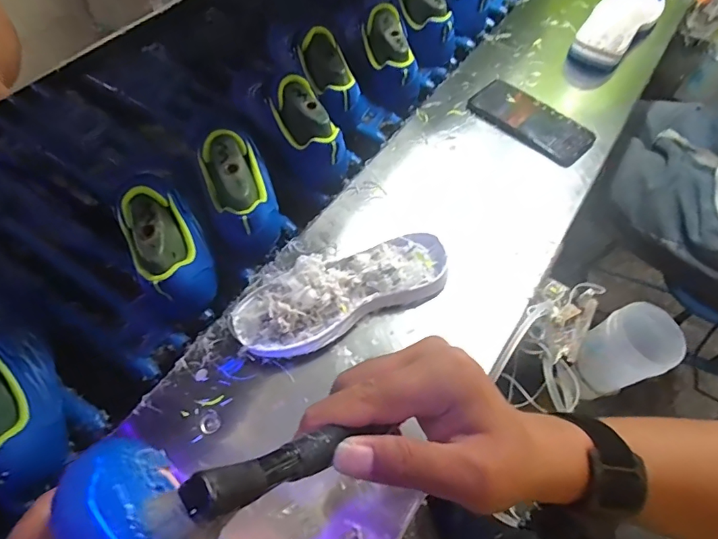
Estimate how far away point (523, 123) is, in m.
0.601
